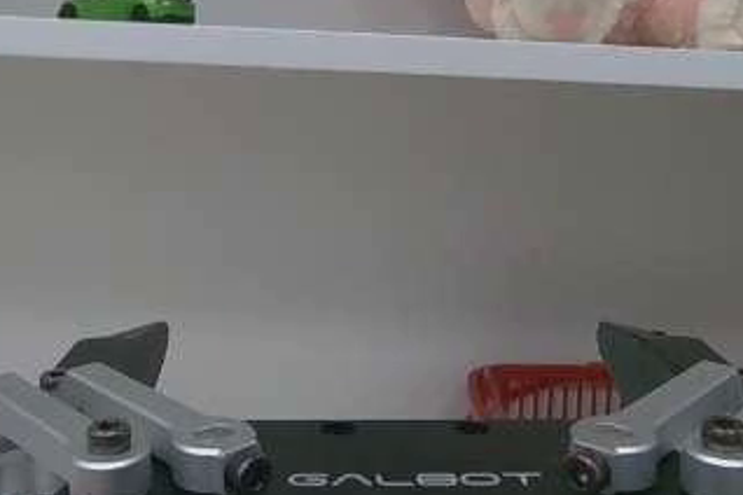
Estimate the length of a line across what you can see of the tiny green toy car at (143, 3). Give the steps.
Physical size ≈ 7.4 cm
Edges: (66, 0), (195, 5)
Size in pixels = √((195 - 66)² + (5 - 0)²) = 129 px
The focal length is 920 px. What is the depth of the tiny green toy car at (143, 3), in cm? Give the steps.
Distance = focal length · physical size / size in pixels = 920 · 7.4 / 129 = 52.8 cm
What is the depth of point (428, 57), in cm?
43.3
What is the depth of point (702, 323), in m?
0.70
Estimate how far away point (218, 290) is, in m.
0.68
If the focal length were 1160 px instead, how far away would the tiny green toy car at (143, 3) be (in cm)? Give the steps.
Distance = focal length · physical size / size in pixels = 1160 · 7.4 / 129 = 66.5 cm
